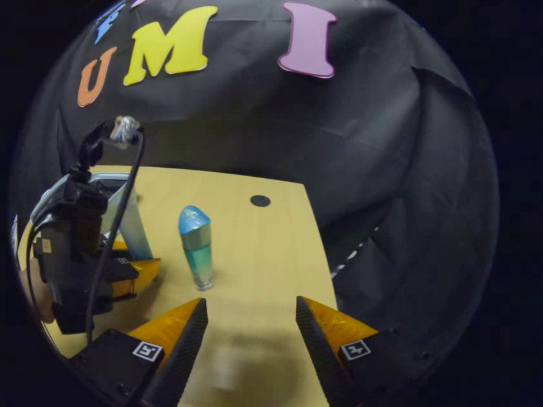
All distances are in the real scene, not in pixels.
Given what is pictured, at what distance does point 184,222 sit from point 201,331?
126 mm

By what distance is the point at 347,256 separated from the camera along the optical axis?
2.959 feet

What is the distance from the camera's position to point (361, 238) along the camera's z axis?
821 mm

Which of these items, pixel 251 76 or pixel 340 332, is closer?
pixel 340 332

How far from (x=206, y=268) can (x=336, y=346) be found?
0.211m

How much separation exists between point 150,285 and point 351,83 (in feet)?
2.421

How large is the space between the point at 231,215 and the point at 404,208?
2.068 feet

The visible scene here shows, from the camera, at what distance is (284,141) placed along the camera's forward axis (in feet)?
1.905

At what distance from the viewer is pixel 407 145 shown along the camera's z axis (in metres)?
0.570

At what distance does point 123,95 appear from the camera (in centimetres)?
46.6

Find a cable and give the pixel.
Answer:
[124,201]

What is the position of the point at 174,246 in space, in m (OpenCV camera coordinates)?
(-0.186, 0.093, 0.348)

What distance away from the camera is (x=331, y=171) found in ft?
2.094

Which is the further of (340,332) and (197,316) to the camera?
(197,316)

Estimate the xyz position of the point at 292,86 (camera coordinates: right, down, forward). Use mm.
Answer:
(65, -371, 478)

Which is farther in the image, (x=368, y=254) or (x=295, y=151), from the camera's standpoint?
(x=368, y=254)

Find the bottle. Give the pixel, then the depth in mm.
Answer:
(197,249), 215 mm

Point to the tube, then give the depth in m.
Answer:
(130,229), 0.201 m

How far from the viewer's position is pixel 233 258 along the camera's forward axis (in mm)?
348

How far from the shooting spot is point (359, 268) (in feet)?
2.856
